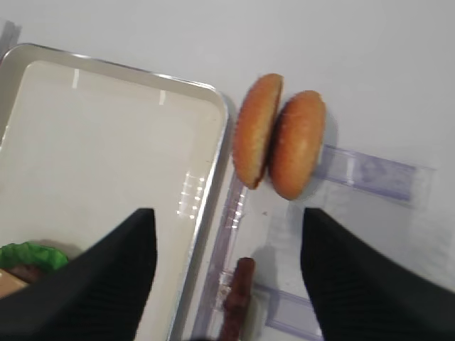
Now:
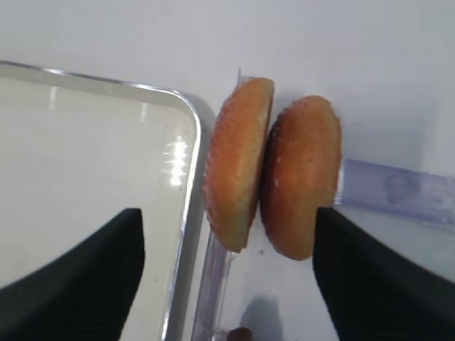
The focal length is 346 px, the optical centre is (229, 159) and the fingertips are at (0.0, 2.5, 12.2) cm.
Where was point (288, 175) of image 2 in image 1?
[290, 135]
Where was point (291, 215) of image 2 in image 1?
[290, 161]
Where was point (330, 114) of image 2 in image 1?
[320, 101]
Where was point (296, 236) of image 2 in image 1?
[293, 178]
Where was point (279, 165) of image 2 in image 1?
[284, 129]
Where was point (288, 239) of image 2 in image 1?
[287, 183]
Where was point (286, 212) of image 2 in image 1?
[286, 159]
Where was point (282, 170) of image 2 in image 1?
[286, 133]
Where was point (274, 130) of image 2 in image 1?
[282, 110]
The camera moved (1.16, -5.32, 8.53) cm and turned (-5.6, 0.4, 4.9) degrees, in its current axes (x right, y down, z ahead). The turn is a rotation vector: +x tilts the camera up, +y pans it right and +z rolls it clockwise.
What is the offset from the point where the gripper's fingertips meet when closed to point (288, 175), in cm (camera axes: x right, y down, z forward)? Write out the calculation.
Match in image 1: (290, 135)
Lens distortion: small
With the camera's turn undone = (290, 135) rotated by (5.6, -0.4, -4.9) degrees = (284, 96)
Disparity in y = 96 - 175 = -79 px
Pixels from centre = 96 - 159 = -63 px
Depth = (focal length * move down - pixels from centre * move ahead) / disparity = (346 * (-5.32) - (-63) * 8.53) / (-79) = (-1840.72 - (-537.39)) / (-79) = -1303.33 / (-79) = 16.5 cm
Right of the camera = (x - centre x) * depth / focal length = (288 - 229) * 16.5 / 346 = 2.8 cm
Down from the camera = (y - centre y) * depth / focal length = (175 - 159) * 16.5 / 346 = 0.8 cm
From the fingertips = (right, down, depth) - fingertips = (2.8, 0.8, 16.5) - (0.0, 2.5, 12.2) = (2.8, -1.7, 4.3) cm
If I closed now, would that point be between the fingertips? no
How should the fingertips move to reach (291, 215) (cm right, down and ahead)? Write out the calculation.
Match in image 1: (290, 161)
Lens distortion: small
With the camera's turn undone = (290, 161) rotated by (5.6, -0.4, -4.9) degrees = (286, 122)
Disparity in y = 122 - 215 = -93 px
Pixels from centre = 122 - 159 = -37 px
Depth = (focal length * move down - pixels from centre * move ahead) / disparity = (346 * (-5.32) - (-37) * 8.53) / (-93) = (-1840.72 - (-315.61)) / (-93) = -1525.11 / (-93) = 16.4 cm
Right of the camera = (x - centre x) * depth / focal length = (291 - 229) * 16.4 / 346 = 2.9 cm
Down from the camera = (y - centre y) * depth / focal length = (215 - 159) * 16.4 / 346 = 2.7 cm
From the fingertips = (right, down, depth) - fingertips = (2.9, 2.7, 16.4) - (0.0, 2.5, 12.2) = (2.9, 0.2, 4.2) cm
If I closed now, would that point be between the fingertips? no
